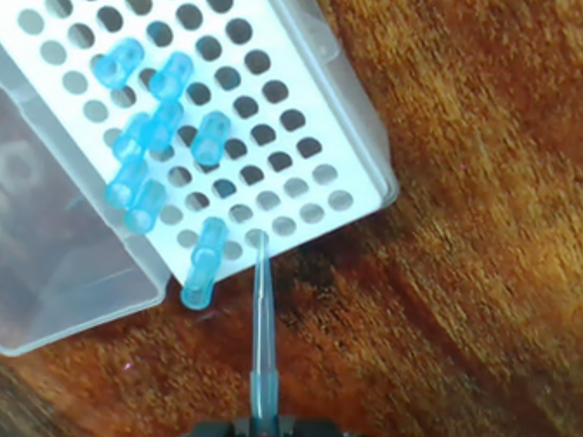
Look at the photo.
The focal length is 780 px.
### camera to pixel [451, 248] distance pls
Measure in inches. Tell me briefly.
The camera sees pixel [451, 248] at a depth of 12.7in.

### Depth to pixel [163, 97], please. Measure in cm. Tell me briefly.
Measured from the camera, pixel [163, 97] is 22.5cm away.

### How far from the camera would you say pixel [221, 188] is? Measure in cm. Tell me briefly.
The distance from the camera to pixel [221, 188] is 25.4cm.

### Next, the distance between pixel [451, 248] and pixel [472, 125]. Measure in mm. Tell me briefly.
Measured in 3D, the distance from pixel [451, 248] to pixel [472, 125] is 55mm.

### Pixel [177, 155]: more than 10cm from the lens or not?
Yes

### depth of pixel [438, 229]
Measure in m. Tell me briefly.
The depth of pixel [438, 229] is 0.318m.

